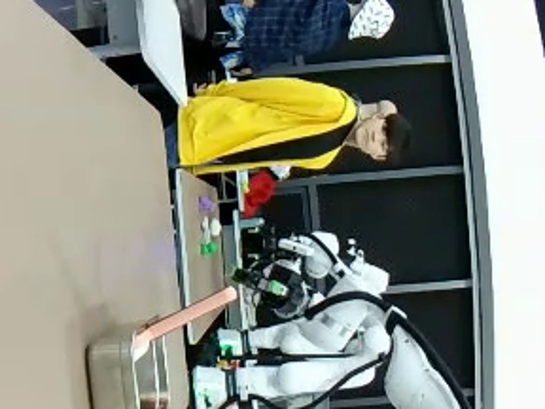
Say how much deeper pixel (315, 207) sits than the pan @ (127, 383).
Looks like 14.0 ft.
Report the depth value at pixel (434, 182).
16.0 ft from the camera.
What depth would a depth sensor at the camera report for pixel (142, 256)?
Depth: 3.5 ft.
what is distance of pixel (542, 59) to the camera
The camera is 15.0 ft from pixel (542, 59).
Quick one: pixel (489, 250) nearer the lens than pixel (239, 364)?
no
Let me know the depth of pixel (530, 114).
Approximately 15.0 ft.
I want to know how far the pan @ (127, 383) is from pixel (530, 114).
14.5 ft
